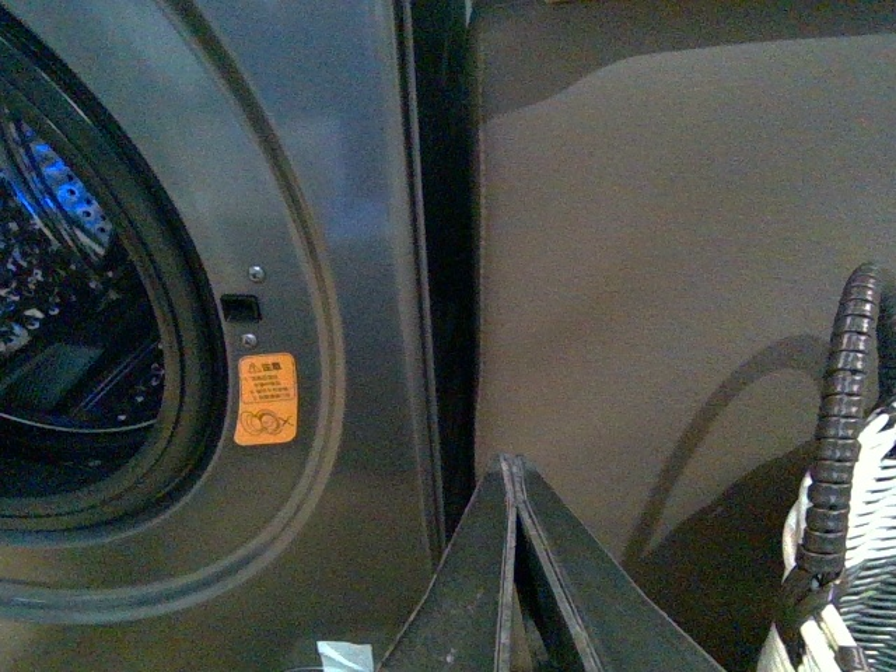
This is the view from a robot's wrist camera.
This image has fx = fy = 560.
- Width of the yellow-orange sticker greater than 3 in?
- no
